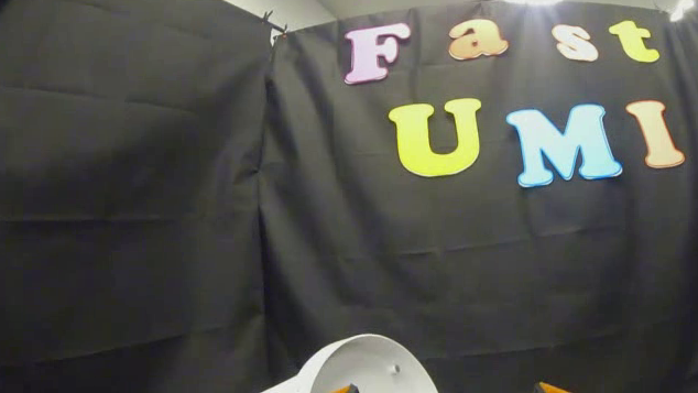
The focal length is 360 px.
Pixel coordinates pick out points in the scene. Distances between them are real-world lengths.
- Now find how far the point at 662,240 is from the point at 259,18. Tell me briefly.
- About 207.4 cm, straight-line.
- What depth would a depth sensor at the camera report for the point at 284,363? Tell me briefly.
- Approximately 107.9 cm.
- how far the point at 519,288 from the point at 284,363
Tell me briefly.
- About 81.3 cm apart.
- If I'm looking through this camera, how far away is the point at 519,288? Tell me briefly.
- Around 92.6 cm.
